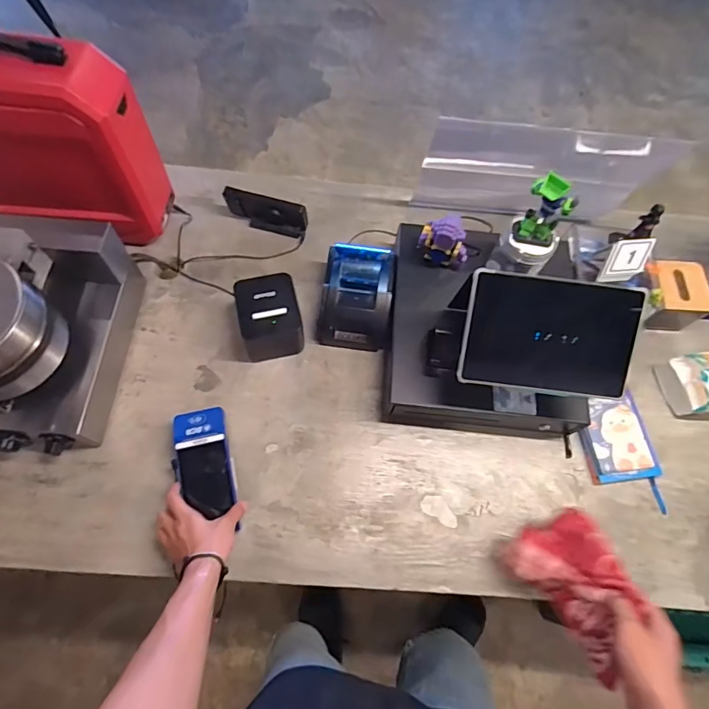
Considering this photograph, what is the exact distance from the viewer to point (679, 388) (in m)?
0.834

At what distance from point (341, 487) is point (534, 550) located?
309 millimetres

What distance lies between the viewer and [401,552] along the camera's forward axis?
2.386 ft

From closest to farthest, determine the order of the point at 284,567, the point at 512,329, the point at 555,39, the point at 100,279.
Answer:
1. the point at 512,329
2. the point at 284,567
3. the point at 100,279
4. the point at 555,39

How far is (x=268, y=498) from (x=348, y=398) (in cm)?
21.9

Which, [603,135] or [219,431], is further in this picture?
[603,135]

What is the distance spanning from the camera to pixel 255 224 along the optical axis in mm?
946

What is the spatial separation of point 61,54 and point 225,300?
433 mm

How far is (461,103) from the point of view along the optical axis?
2.423 metres

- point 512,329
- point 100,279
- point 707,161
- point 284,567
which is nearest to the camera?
point 512,329

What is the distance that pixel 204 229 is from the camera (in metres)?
0.944

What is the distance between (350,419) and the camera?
81.1 centimetres

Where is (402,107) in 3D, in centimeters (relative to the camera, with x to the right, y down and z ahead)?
(20.3, -105.4, 192.1)

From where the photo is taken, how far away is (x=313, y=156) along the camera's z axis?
2036 millimetres

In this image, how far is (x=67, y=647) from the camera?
1.298m

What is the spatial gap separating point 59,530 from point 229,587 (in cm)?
78.0

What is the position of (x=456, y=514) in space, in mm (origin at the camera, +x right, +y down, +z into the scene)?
(170, 268, 756)

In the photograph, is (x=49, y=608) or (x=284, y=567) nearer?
(x=284, y=567)

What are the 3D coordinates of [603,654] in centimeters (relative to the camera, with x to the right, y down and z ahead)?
(30.6, 36.8, 55.3)

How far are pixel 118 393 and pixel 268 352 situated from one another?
0.276 metres

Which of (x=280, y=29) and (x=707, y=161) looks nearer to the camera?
(x=707, y=161)

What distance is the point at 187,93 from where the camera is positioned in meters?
2.110

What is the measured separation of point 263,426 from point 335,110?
6.191 ft
